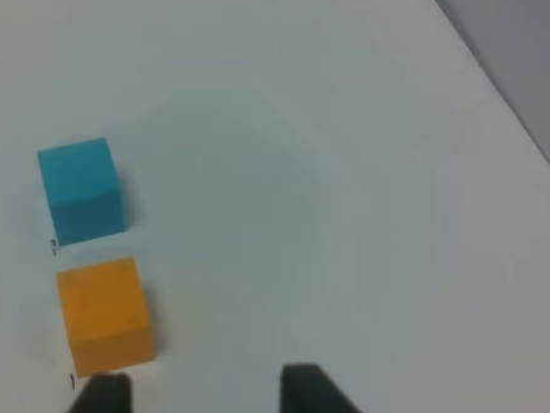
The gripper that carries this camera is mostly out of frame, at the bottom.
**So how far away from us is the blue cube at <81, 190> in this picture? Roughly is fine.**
About 42 cm

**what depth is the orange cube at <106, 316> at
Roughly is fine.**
About 37 cm

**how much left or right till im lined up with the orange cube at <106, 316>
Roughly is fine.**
Left: 3 cm

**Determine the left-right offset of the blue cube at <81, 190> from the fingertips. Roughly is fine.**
Left: 4 cm

